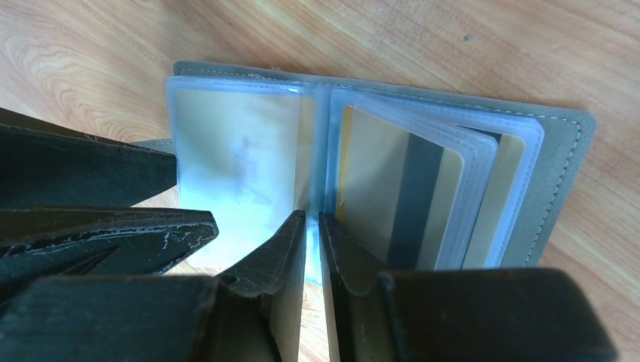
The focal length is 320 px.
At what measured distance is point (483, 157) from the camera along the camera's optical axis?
103 millimetres

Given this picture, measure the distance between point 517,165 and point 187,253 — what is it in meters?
0.119

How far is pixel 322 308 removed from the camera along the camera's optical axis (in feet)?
0.583

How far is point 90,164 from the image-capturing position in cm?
11.5

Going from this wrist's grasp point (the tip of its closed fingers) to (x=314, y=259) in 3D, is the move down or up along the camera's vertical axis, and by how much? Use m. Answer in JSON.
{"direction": "down", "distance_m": 0.021}

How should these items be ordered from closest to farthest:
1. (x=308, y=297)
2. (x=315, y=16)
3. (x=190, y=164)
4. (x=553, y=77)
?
(x=553, y=77) < (x=315, y=16) < (x=190, y=164) < (x=308, y=297)

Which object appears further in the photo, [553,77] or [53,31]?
[53,31]

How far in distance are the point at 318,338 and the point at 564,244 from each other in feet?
0.443

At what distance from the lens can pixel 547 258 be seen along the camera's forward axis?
118 millimetres

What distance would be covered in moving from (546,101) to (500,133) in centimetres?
1.6

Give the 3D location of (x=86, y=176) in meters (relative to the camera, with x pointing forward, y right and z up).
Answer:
(0.117, -0.084, 0.001)

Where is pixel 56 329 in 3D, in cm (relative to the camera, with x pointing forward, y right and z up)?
(3.0, -2.5, -1.4)

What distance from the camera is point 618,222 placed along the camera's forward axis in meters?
0.105

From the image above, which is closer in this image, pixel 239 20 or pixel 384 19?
pixel 384 19

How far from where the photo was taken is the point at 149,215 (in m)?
0.102

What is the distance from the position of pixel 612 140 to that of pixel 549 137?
0.67 inches

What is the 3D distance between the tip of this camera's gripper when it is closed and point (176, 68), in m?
0.095

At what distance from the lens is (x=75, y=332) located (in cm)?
3.0

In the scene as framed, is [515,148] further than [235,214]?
No

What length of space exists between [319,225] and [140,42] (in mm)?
127

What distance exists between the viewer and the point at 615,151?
99mm

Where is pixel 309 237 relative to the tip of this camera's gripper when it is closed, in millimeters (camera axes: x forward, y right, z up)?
(1, 3, -9)

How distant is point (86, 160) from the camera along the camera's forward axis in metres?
0.114

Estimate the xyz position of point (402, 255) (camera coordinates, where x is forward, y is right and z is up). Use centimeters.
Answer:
(11.5, 3.0, -2.7)

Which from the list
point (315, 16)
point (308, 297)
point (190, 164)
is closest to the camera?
point (315, 16)

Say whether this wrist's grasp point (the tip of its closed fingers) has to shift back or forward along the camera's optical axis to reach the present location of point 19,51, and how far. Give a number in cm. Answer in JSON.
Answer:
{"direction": "forward", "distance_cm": 5.5}

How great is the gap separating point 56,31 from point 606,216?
0.274 metres
